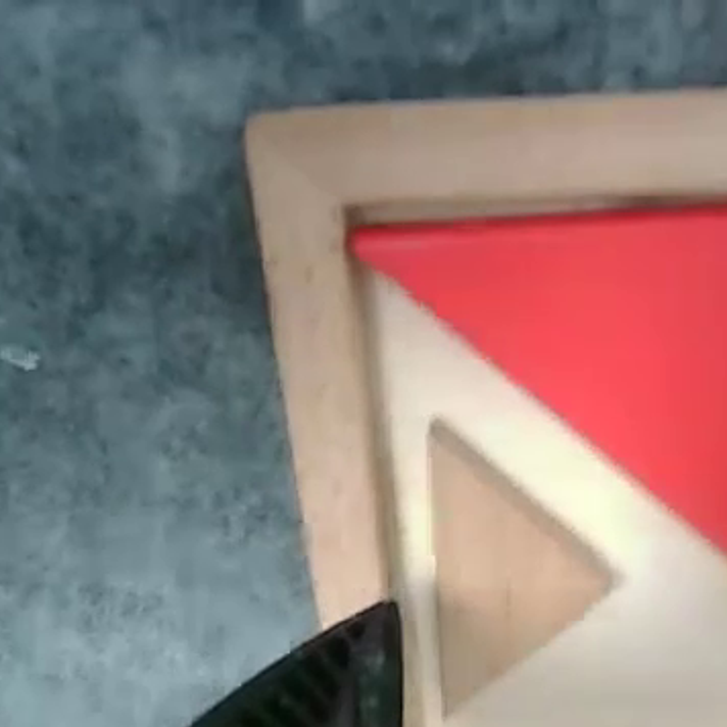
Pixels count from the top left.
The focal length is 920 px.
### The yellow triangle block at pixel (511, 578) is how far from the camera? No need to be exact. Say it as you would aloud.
Six inches.

